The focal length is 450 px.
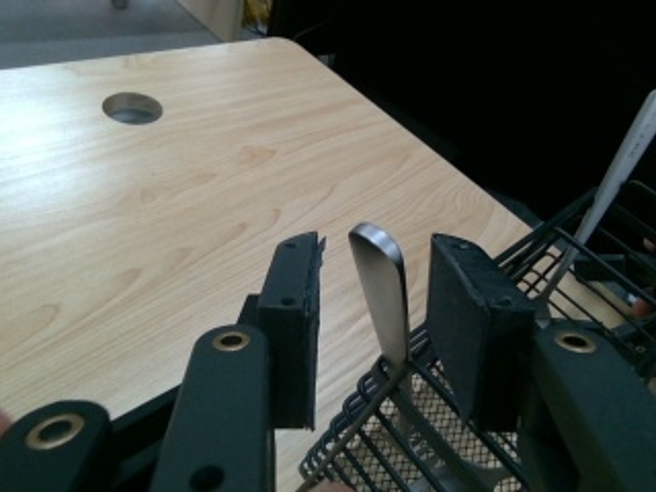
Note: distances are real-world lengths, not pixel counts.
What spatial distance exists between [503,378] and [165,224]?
281 mm

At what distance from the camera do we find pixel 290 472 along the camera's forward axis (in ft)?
0.749

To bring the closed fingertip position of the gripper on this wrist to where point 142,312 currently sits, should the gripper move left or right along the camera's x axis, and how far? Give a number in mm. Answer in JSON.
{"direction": "left", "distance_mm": 123}

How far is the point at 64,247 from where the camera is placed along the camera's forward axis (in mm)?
281

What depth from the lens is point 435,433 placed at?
129 mm

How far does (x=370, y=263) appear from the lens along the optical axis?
0.306 feet

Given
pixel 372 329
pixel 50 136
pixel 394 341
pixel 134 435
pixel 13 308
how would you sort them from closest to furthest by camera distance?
pixel 134 435
pixel 394 341
pixel 13 308
pixel 372 329
pixel 50 136

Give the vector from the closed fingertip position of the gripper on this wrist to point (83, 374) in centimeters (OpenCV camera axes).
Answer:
(-14.1, 6.1, 12.1)

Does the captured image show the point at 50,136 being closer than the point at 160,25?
Yes

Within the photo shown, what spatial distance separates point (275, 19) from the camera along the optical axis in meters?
1.425

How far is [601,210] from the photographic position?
24.5 cm

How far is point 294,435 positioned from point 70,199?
219 millimetres

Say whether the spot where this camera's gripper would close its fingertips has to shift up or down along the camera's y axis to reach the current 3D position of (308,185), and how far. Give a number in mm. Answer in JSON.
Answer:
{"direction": "up", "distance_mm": 58}

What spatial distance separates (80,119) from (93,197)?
0.093 m

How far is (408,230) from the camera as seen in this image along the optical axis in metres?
0.379

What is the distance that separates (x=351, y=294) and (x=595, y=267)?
225 mm

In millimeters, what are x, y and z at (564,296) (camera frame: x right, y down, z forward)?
(194, 41, 359)

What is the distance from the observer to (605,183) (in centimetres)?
24.2

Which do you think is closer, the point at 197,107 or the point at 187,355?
the point at 187,355

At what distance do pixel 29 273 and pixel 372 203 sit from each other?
0.839ft

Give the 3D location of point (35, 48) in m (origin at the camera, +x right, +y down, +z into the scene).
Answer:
(-0.979, -0.664, 1.489)

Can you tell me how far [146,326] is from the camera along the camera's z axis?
260 millimetres

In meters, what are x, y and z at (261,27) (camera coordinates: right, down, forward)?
(-0.302, -0.994, 2.014)

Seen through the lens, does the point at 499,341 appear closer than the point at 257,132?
Yes

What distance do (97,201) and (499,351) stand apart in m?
0.307

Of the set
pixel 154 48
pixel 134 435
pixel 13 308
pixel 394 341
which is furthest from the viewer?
pixel 154 48

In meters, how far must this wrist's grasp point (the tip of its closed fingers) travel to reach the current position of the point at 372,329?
0.196
